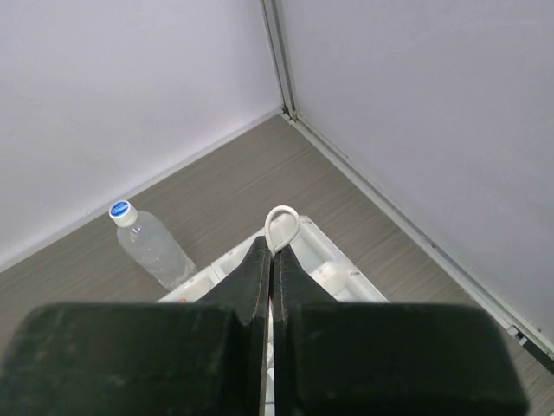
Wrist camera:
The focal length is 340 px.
### Would you say the spot at pixel column 242, row 64 or the spot at pixel column 355, row 13 is farther from the camera?
The spot at pixel column 242, row 64.

### how far between the spot at pixel column 527, row 129 and the spot at pixel column 242, row 64
21.6 in.

### What is the depth value of the spot at pixel column 527, row 129?
13.5 in.

### I'd like to know how much farther the spot at pixel column 504, row 235 is than the spot at pixel column 499, row 117 from where the camera is.
3.4 in.

### Say the depth of the spot at pixel column 16, row 206.
25.7 in.

